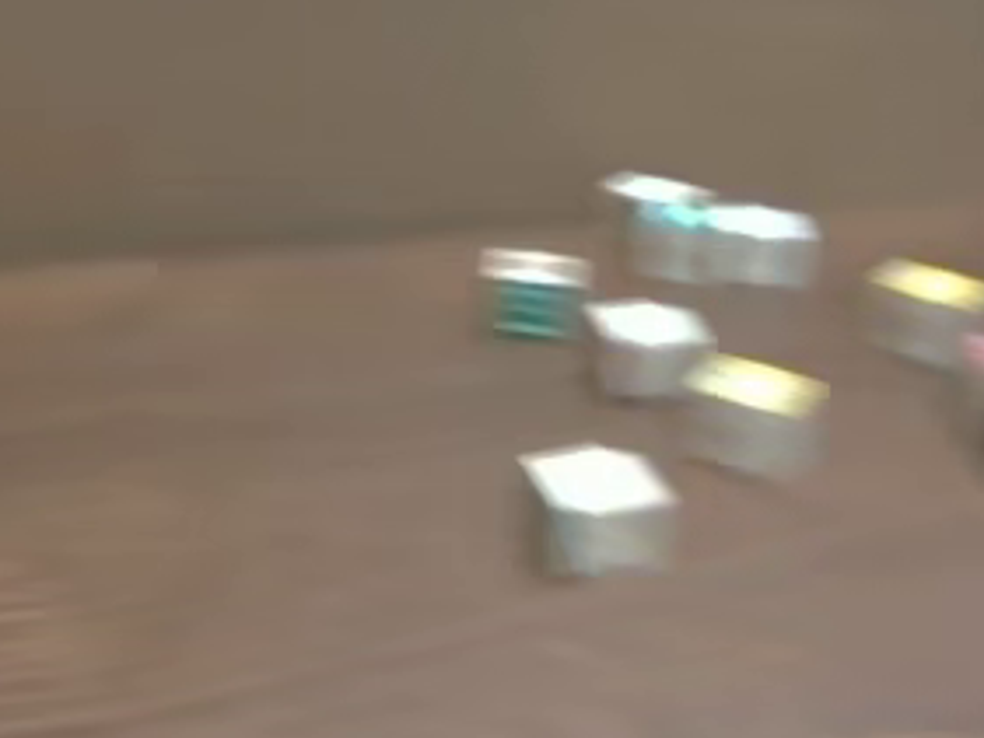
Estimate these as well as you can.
Question: Check whether the plain pale cube at (604, 491) measures more than 20 mm from side to side. True or false?
Answer: True

Question: Compare the depth of the plain pale cube at (604, 491) and the blue-marked cube at (534, 278). Which is farther?
Answer: The blue-marked cube

